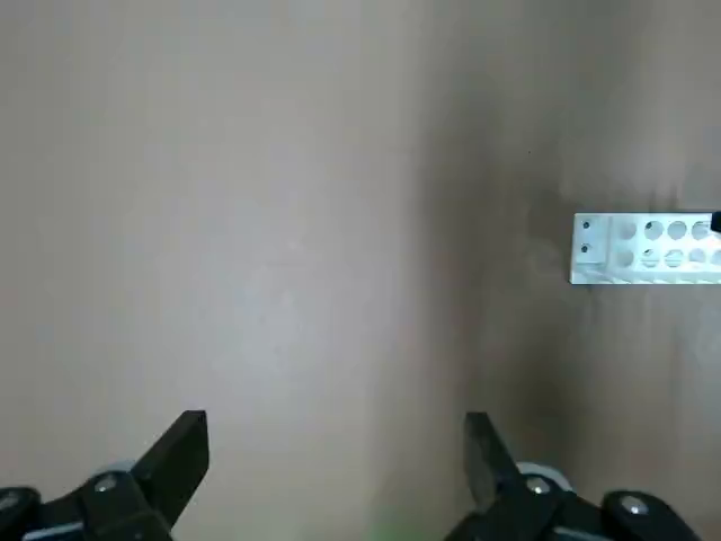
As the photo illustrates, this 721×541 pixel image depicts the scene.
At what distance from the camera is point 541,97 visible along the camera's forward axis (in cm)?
58.3

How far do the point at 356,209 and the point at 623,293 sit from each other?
0.405m

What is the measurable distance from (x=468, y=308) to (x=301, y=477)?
368mm

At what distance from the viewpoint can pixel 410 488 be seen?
2.236ft

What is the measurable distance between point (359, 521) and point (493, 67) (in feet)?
2.300

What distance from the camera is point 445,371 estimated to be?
649mm

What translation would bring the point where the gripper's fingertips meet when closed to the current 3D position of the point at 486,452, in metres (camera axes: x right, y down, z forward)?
(0.040, -0.005, -0.043)

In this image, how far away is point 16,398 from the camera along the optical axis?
0.657 metres

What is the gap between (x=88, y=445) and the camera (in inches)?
26.38

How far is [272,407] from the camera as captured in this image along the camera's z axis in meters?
0.660

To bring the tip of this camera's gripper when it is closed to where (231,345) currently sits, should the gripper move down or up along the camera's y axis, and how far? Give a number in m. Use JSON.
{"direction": "down", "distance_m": 0.051}

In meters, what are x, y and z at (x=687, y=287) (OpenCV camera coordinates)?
(0.471, 0.016, 0.627)

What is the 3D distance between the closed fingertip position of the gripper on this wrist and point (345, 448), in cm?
55.7

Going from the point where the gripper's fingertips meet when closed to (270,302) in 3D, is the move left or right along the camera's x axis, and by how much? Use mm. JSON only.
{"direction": "left", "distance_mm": 124}

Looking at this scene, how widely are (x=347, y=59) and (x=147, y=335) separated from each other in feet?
1.583

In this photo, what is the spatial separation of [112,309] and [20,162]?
0.233 m

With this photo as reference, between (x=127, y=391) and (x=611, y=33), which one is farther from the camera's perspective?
(x=127, y=391)

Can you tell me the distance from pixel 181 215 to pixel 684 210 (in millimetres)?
706

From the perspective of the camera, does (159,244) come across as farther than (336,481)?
No

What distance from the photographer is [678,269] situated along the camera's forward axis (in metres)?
0.523

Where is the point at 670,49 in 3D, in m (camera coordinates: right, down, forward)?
(0.406, -0.300, 0.572)

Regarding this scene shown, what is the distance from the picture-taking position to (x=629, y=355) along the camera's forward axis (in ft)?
2.117

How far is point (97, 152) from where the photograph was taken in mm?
596

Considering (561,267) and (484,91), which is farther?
(561,267)

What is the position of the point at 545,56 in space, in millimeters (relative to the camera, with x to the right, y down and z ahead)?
(243, -291, 574)
